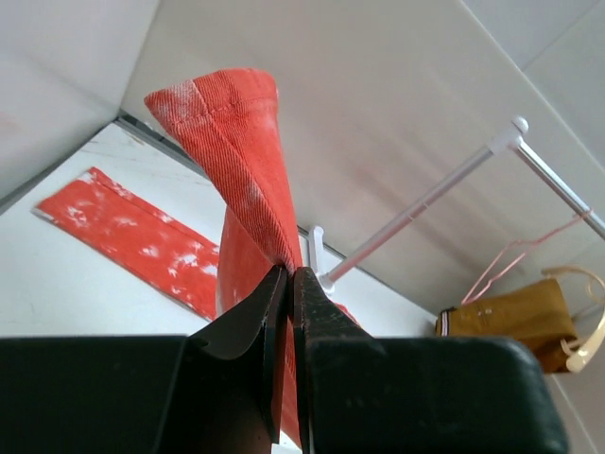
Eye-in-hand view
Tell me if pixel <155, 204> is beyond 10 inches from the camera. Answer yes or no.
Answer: yes
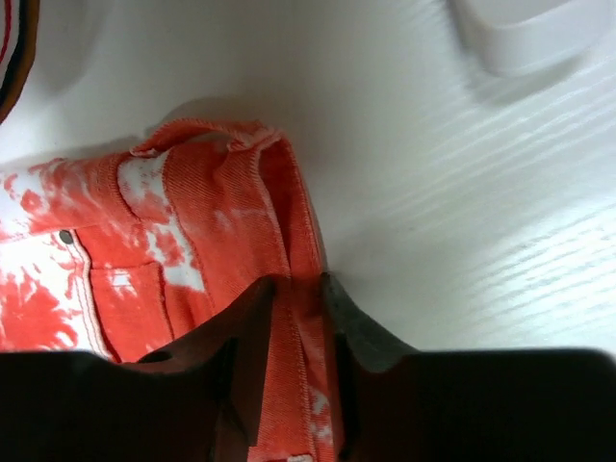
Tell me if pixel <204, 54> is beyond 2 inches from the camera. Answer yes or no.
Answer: yes
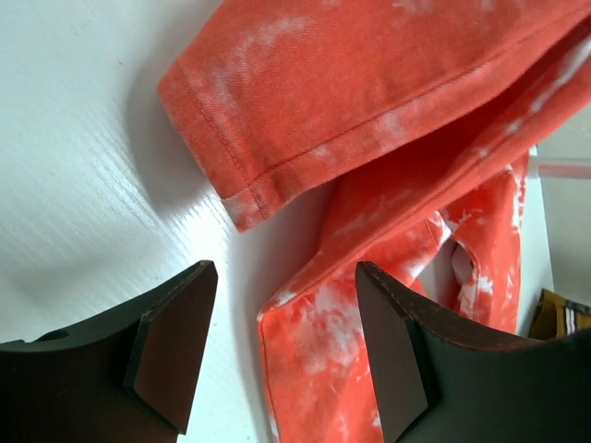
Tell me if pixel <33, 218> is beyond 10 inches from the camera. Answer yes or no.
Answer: no
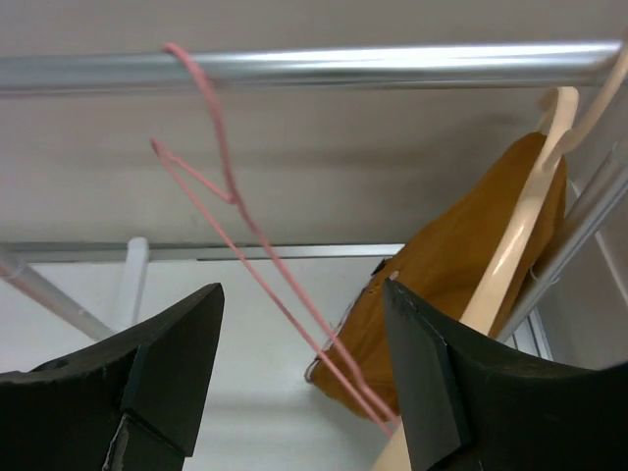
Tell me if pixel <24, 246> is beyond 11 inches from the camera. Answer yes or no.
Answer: yes
